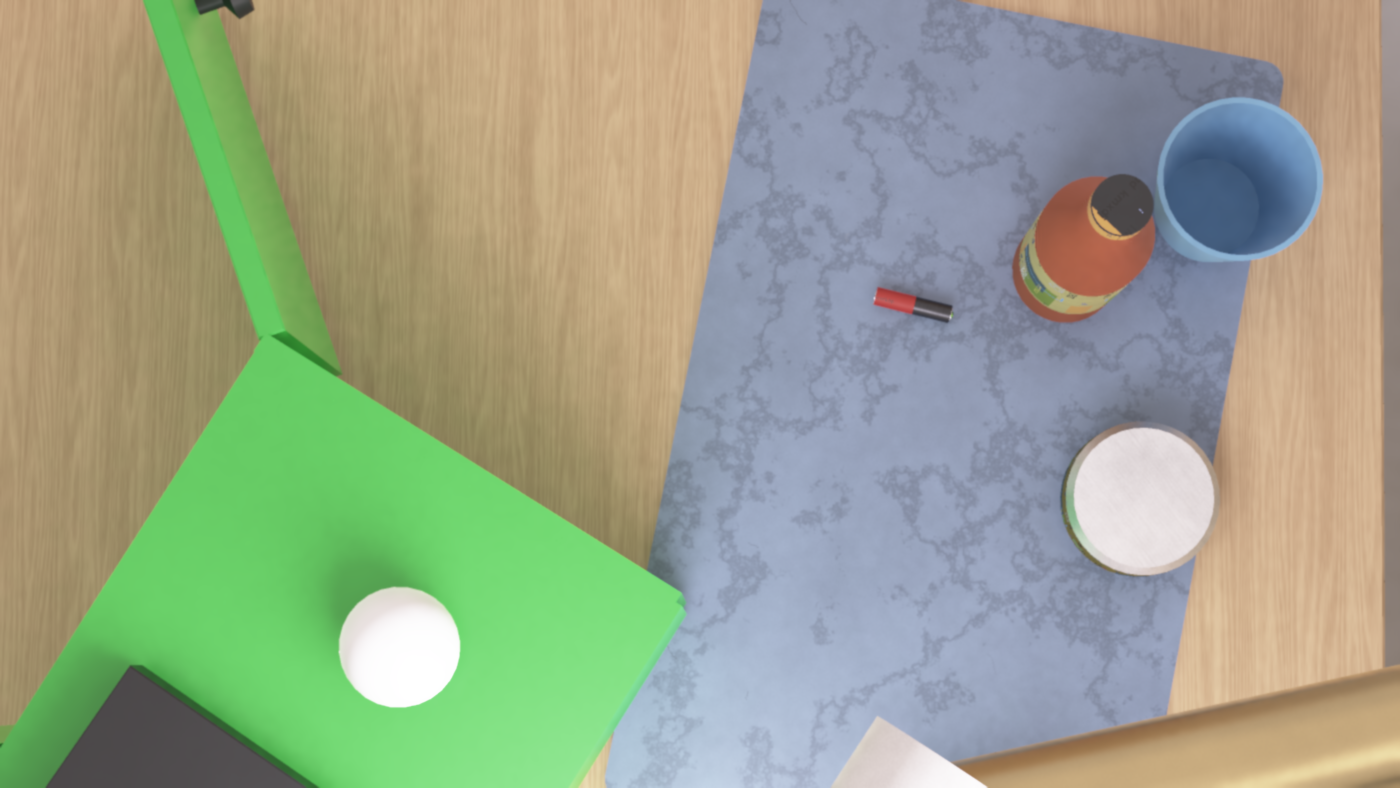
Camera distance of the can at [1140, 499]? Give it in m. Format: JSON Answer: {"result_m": 1.56}
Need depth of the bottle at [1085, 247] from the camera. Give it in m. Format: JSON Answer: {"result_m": 1.43}
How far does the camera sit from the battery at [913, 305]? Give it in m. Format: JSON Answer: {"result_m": 1.60}
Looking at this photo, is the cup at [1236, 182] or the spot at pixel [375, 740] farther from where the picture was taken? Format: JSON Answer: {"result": "cup at [1236, 182]"}
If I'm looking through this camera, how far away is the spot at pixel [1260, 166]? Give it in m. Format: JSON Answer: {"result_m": 1.58}
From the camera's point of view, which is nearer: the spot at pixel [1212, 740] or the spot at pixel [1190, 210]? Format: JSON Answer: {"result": "spot at pixel [1212, 740]"}
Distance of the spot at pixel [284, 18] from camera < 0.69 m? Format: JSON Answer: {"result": false}
